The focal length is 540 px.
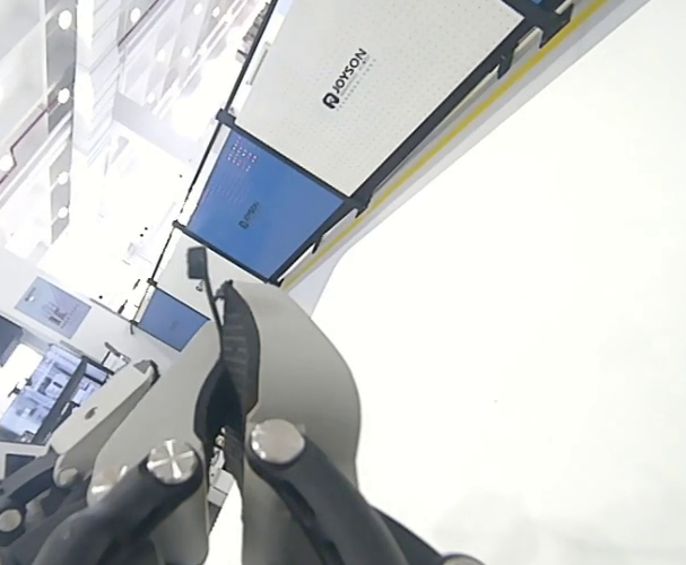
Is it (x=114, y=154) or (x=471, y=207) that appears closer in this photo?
(x=471, y=207)

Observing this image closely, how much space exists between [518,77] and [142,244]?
5.648 metres

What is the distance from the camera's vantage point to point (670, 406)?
21.3cm

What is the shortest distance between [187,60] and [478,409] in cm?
793.9

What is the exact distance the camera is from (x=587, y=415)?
239 millimetres

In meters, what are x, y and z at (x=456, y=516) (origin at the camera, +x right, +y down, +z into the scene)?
(0.055, 0.118, 0.263)

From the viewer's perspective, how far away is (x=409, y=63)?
8.350ft

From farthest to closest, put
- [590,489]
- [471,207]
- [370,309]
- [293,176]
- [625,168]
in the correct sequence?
[293,176]
[370,309]
[471,207]
[625,168]
[590,489]

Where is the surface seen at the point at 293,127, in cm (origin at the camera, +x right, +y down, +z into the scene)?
(-29.6, -86.5, 297.2)

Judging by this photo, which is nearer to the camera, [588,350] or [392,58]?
[588,350]

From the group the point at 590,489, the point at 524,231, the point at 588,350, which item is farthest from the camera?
the point at 524,231

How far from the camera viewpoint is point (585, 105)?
1.306 feet

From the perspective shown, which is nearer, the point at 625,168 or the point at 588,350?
the point at 588,350

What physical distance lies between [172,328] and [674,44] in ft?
16.759

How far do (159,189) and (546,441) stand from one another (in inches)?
294.44

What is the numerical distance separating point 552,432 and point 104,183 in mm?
7570

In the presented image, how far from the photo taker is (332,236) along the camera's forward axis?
352.7cm

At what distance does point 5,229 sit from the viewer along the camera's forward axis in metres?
6.350

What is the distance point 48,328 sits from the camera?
4674 mm

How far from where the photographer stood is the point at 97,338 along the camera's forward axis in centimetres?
491.7

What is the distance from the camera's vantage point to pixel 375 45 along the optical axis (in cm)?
251.6

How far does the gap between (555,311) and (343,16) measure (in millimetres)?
2457

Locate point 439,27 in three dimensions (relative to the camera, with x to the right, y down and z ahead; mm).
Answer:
(376, -1068, 2408)
